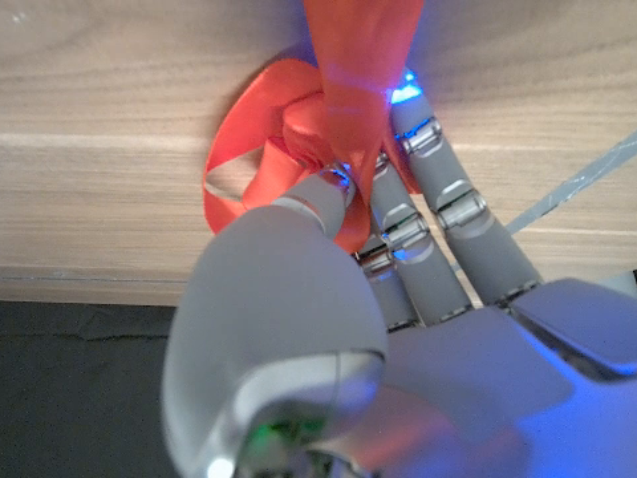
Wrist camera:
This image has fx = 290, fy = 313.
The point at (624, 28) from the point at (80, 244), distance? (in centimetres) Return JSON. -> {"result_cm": 47}
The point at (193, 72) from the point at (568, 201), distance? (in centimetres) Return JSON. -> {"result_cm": 26}
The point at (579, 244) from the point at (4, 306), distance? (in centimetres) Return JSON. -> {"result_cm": 134}
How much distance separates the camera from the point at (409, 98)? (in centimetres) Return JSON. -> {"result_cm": 11}
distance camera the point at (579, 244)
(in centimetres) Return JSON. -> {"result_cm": 29}
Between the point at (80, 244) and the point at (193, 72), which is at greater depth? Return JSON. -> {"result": "point at (80, 244)"}
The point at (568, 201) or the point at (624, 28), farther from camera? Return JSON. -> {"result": "point at (568, 201)"}
